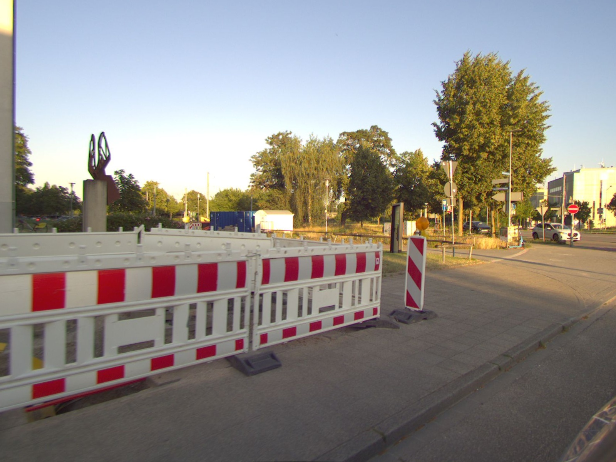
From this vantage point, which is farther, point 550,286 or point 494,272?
point 494,272

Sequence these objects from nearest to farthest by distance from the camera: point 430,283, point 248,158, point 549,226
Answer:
point 430,283, point 549,226, point 248,158

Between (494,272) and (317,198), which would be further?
(317,198)

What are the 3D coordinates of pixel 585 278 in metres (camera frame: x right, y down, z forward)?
(7.23, 1.20, 10.18)

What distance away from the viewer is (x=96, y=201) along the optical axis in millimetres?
14958

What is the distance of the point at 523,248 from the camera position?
20666 mm

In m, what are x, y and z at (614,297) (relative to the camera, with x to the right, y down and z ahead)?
(6.20, 1.30, 7.93)

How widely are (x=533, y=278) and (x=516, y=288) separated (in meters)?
2.12

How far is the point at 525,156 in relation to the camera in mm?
32664

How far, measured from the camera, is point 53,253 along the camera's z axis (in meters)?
5.10

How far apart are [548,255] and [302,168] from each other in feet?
93.3

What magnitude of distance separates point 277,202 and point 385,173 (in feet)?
46.1

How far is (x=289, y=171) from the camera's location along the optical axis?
151 feet

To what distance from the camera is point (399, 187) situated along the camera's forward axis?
54.6m

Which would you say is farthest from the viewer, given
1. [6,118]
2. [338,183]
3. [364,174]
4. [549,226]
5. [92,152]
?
[338,183]

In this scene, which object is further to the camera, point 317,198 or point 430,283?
point 317,198

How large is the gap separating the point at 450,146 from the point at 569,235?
577 inches

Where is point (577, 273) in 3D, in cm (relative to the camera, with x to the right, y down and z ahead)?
(769, 117, 1115)

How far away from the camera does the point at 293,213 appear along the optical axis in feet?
159

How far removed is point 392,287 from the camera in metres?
7.94

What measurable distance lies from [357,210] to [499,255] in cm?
2761

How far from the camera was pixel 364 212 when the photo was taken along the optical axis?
42.8 m

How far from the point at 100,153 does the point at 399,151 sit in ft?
149
